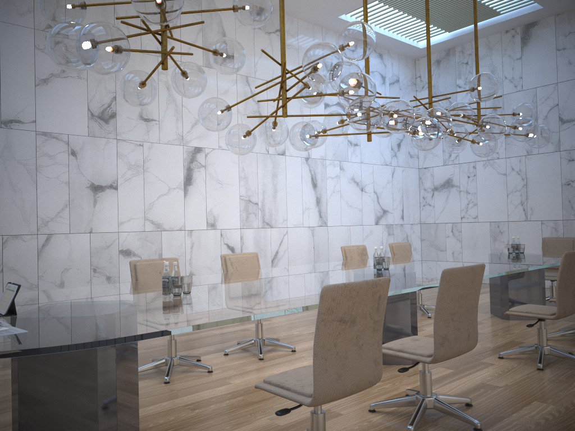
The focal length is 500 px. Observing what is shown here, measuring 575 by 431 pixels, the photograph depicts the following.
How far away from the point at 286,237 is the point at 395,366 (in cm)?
440

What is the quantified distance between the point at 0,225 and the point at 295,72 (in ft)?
17.6

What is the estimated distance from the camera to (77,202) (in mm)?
6317

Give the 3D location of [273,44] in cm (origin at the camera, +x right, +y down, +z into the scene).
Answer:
(-25, -294, 856)

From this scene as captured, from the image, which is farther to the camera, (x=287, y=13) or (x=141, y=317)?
(x=287, y=13)

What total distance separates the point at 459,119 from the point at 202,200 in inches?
152

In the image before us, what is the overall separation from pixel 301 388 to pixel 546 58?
9051 millimetres

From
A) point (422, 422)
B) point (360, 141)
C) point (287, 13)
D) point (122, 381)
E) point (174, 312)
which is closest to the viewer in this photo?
point (174, 312)

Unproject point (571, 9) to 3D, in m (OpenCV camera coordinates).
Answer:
(5.06, -3.67, 8.88)

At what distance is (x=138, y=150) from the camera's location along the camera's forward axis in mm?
6881

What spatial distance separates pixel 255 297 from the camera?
3.04 meters

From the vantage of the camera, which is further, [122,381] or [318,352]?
[122,381]

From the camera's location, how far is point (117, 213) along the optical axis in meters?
6.65

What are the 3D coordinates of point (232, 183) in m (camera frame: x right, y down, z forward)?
(-0.88, -0.50, 7.90)

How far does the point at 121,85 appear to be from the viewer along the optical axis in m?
3.78

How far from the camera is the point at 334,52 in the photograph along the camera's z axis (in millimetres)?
3313

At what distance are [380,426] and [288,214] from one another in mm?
5745

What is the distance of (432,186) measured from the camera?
1103 cm

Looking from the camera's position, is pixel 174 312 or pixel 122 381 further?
pixel 122 381

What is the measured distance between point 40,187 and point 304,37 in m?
5.33

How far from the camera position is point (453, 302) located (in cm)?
301

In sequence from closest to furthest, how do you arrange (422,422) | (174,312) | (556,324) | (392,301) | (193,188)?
(174,312), (422,422), (392,301), (556,324), (193,188)

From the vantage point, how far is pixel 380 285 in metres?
2.50
